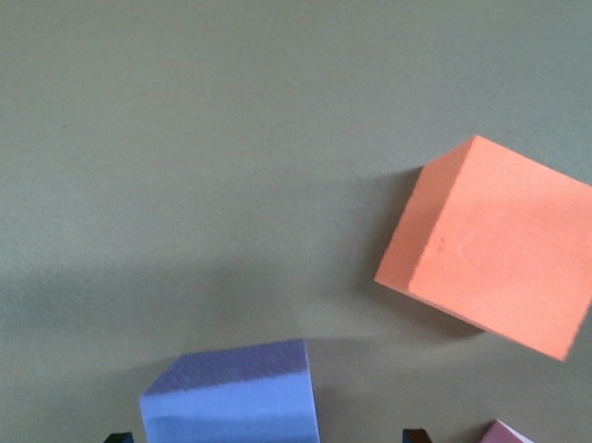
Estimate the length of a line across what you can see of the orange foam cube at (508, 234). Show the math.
Physical size ≈ 6.0 cm
Endpoints: (469, 322), (540, 164)
Apparent size = √((540 - 469)² + (322 - 164)²) = 173 px
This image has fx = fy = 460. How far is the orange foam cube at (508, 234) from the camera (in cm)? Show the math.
Distance = focal length × physical size / apparent size = 460 × 6.0 / 173 = 16.0 cm
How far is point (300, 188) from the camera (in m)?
0.21
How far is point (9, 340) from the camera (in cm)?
21.4
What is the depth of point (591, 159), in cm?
21.4
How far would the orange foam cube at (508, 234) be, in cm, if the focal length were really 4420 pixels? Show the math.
Distance = focal length × physical size / apparent size = 4420 × 6.0 / 173 = 153.3 cm
